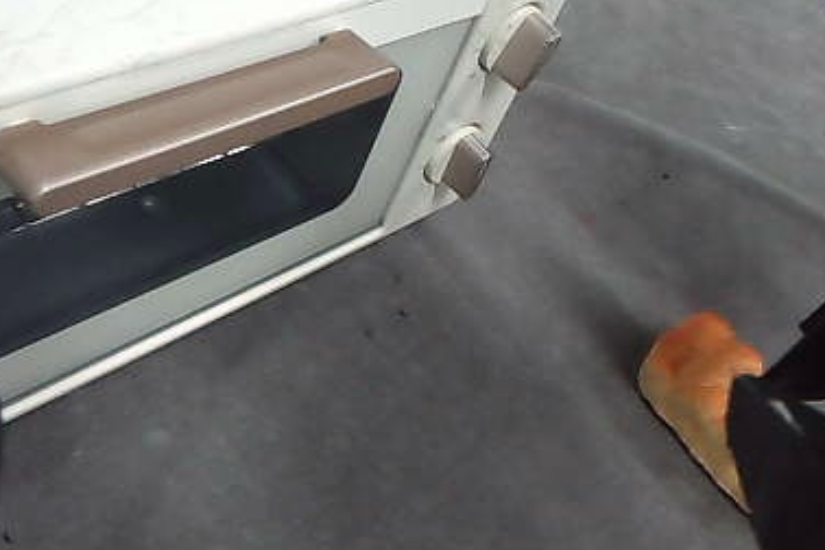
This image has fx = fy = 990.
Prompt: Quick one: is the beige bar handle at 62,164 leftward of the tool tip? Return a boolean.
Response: true

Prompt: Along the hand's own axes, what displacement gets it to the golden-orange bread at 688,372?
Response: 6.2 inches right; 7.7 inches down; 12.8 inches forward

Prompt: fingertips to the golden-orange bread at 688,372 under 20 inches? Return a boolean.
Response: true

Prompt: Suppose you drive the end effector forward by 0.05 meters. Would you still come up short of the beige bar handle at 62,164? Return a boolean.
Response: true

